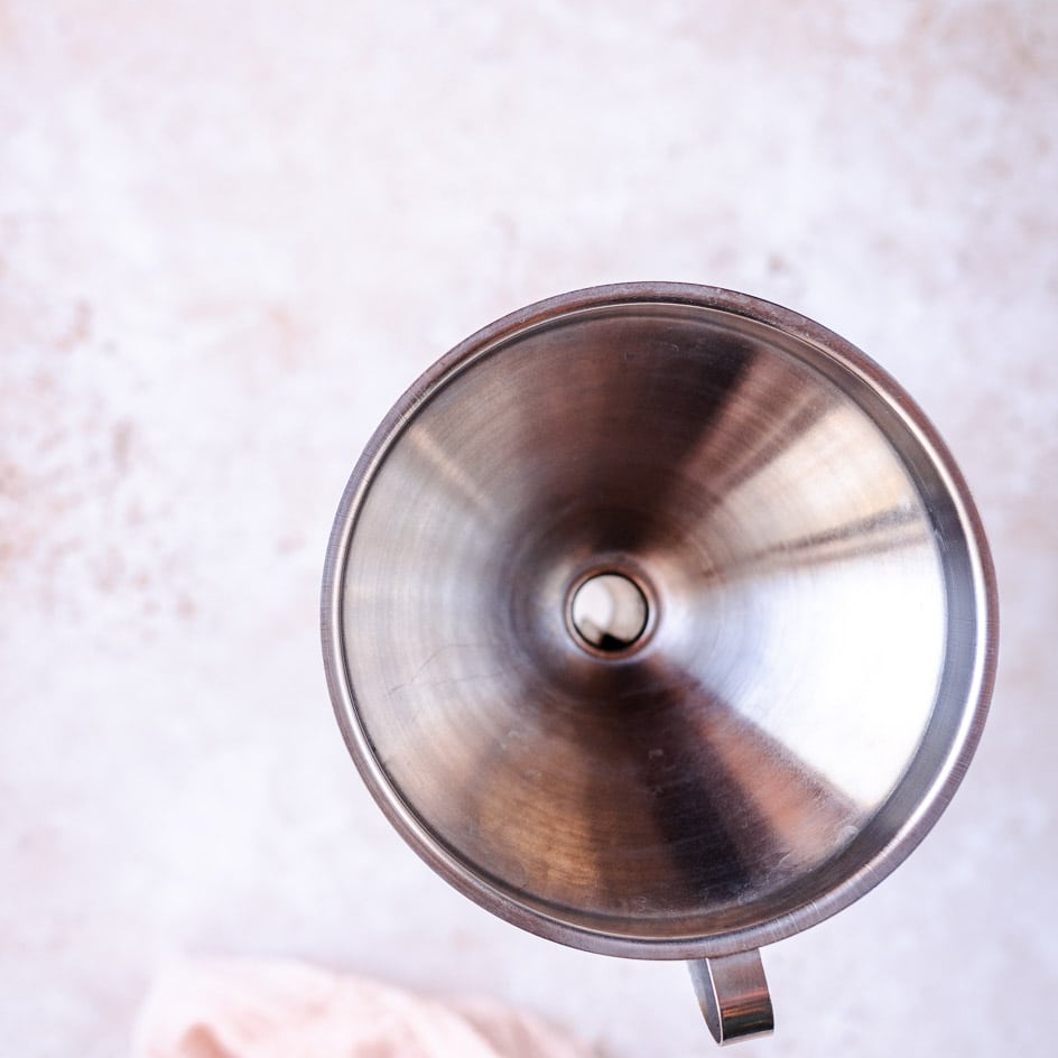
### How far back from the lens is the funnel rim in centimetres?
~31 cm

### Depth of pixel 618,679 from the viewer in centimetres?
~37 cm

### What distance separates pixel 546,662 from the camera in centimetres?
~37 cm

